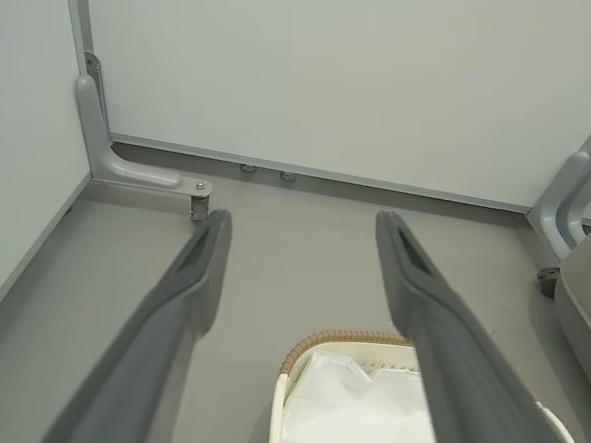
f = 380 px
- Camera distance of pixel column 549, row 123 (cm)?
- Depth: 72.1 centimeters.
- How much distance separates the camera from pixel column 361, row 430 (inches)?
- The depth is 18.3 inches.
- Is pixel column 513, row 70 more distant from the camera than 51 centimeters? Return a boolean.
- True
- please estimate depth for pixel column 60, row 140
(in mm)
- It's 534 millimeters away.
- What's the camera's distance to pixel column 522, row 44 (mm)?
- Its depth is about 625 millimeters.
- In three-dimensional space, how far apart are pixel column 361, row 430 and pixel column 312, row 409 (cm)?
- Around 7.1 centimeters.
